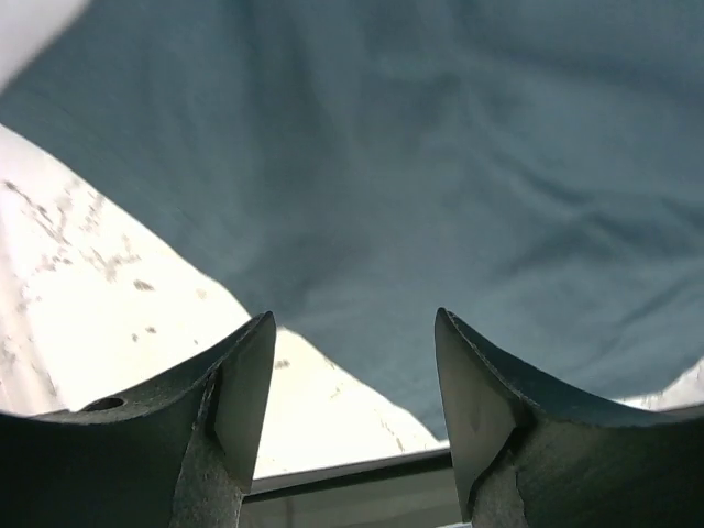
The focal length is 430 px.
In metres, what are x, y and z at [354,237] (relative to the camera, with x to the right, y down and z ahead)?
(-0.002, -0.017, 0.247)

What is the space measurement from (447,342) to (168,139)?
0.16m

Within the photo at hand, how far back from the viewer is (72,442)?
1.80 inches

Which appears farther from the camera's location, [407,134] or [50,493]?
[407,134]

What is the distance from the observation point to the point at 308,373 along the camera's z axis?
306 millimetres

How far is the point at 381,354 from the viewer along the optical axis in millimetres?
308

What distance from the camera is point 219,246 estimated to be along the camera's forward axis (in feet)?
0.77

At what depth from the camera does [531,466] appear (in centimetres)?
6.5

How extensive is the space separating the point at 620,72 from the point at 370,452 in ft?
1.09

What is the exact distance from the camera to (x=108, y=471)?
0.05 m

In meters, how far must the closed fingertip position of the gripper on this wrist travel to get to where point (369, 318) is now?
0.14

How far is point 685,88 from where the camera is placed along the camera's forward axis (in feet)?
0.75

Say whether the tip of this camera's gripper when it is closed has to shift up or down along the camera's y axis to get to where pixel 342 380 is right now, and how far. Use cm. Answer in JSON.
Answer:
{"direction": "down", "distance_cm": 6.5}

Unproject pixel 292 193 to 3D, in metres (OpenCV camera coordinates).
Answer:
(-0.034, -0.038, 0.224)

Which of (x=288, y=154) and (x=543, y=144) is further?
(x=543, y=144)

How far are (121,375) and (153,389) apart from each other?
0.23 metres

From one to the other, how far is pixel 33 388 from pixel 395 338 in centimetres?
23.4

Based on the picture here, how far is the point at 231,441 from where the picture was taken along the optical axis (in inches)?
3.86

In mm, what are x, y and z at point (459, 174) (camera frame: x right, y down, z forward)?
(55, -50, 236)

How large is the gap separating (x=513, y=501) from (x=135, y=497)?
60mm

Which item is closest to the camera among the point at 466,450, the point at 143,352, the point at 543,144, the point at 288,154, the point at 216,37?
the point at 466,450

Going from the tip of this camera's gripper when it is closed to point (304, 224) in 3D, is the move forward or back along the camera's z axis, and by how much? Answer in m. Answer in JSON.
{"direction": "forward", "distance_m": 0.087}

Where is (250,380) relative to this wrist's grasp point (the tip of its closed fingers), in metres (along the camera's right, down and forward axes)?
(-0.027, 0.012, -0.035)

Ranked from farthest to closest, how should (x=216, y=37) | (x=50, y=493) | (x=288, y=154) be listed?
(x=288, y=154) > (x=216, y=37) > (x=50, y=493)

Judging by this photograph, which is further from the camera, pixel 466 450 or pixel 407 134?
pixel 407 134

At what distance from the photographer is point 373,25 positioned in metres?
0.19

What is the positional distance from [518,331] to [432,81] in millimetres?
198
